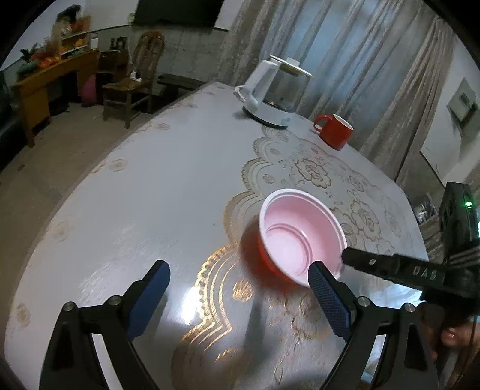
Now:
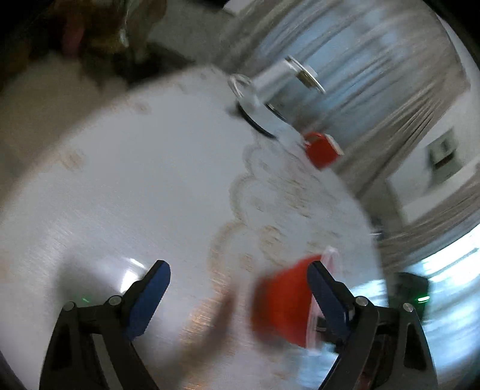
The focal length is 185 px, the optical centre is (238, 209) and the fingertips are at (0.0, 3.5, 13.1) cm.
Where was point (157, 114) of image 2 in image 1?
[177, 130]
